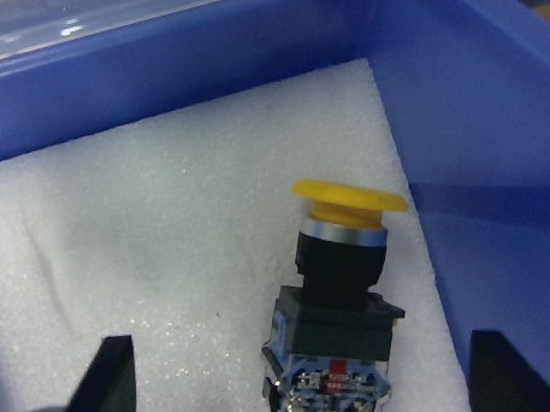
in-plane offset from the tool axis to the blue plastic bin at <468, 39> (cm; count right and up as positive): [+4.4, +8.7]
in-plane offset from the tool axis to the yellow-capped black push-button at <338, 321> (cm; use signs: + is right and up): [+1.3, +0.3]
the yellow-capped black push-button at <338, 321> forward separation from fingertips along the gripper's axis (cm): 1.3
